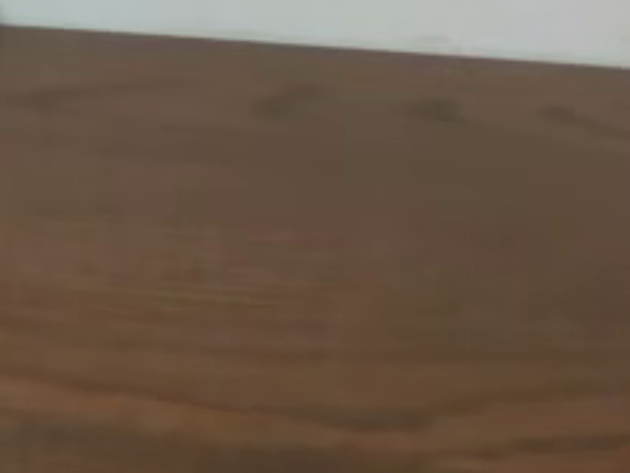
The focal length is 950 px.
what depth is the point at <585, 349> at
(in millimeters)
The point at <585, 349> sits about 389 mm away.
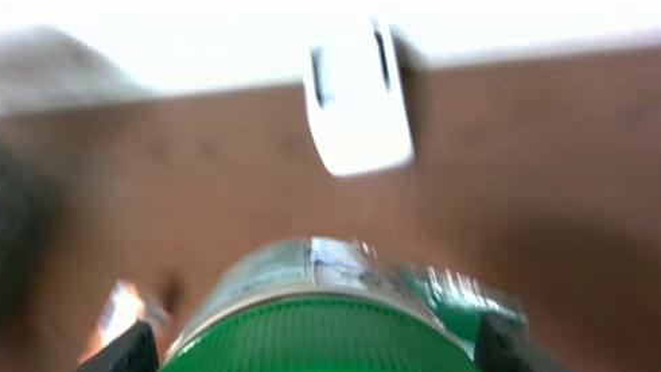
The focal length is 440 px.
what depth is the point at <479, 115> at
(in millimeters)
The point at <479, 115> sits about 435 mm away.
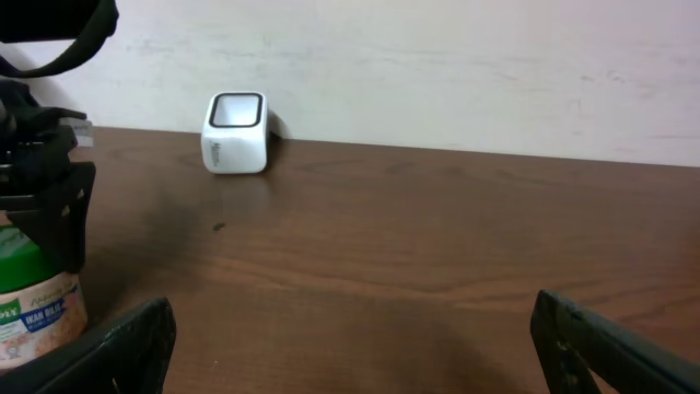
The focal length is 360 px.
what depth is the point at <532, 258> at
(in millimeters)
The point at <532, 258> sits about 362 mm away.
